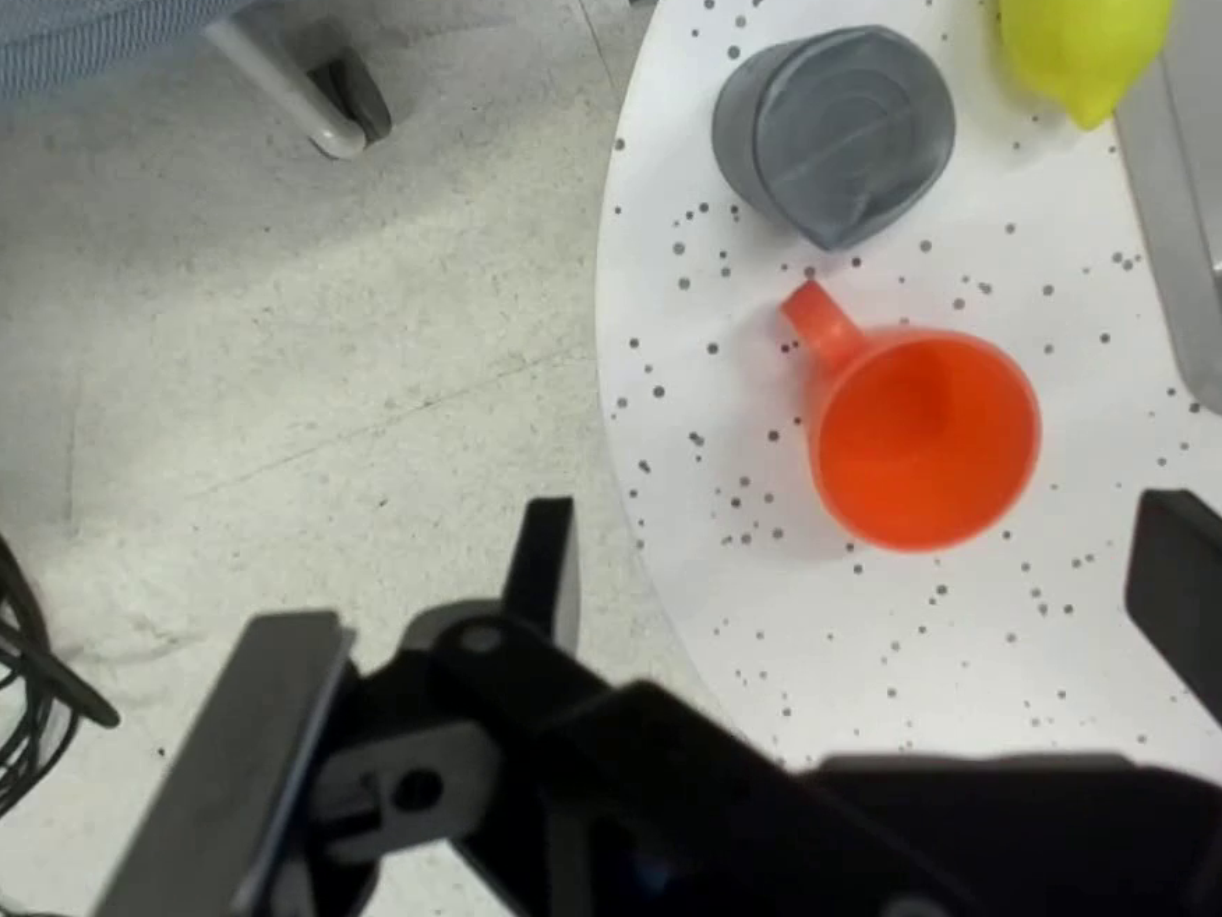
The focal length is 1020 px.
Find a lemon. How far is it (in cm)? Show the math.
Location: (1084, 2)
Edge pixels: (998, 20), (1169, 20)
Size in the image = 1169 - 998 = 171 px
True size ≈ 3.7 cm
Distance from the camera = focal length * true size / size in the image = 1020 * 3.7 / 171 = 22.1 cm
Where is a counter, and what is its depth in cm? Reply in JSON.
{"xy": [979, 653], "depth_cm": 31.4}
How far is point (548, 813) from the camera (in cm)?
9.6
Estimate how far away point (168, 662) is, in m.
0.907
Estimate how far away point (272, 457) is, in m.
0.852
